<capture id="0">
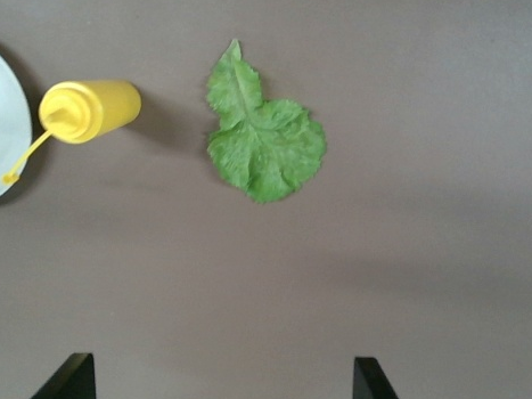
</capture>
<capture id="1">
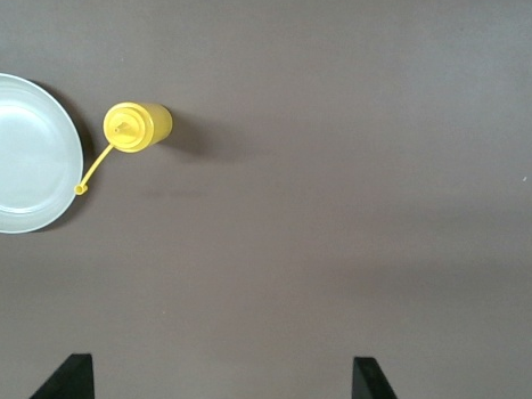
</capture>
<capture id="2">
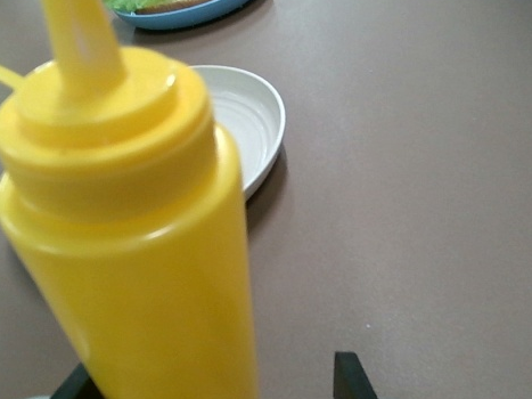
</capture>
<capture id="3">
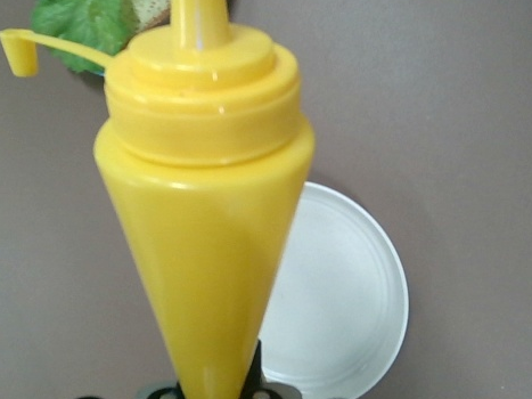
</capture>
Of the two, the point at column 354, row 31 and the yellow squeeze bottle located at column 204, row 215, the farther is the point at column 354, row 31.
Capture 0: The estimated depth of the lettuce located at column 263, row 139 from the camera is 0.474m.
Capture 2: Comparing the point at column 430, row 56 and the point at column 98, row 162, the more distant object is the point at column 430, row 56.
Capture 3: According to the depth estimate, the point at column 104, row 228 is 0.448m from the camera.
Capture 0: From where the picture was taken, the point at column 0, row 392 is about 0.578m away.
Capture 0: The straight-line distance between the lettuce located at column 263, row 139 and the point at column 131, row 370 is 0.346m.
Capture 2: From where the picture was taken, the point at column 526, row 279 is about 0.201m away.
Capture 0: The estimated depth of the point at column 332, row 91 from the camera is 0.470m.
